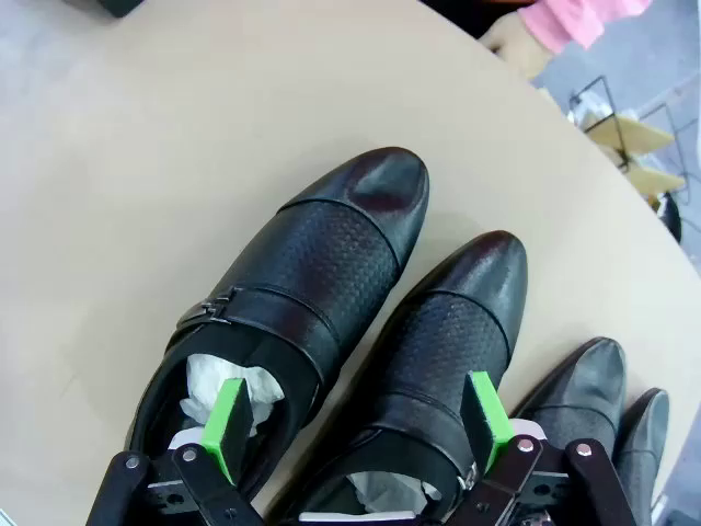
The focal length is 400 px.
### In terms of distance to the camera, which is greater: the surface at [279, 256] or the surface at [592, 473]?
the surface at [279, 256]

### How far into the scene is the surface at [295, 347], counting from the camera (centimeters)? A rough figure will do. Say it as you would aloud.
seventeen centimetres

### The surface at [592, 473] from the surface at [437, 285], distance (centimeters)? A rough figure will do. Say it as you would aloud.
seventeen centimetres

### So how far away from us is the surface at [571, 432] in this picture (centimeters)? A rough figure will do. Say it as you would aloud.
twenty-two centimetres

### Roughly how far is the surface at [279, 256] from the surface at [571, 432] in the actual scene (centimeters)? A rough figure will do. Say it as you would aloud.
twenty-two centimetres

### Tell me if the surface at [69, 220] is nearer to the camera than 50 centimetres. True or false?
true

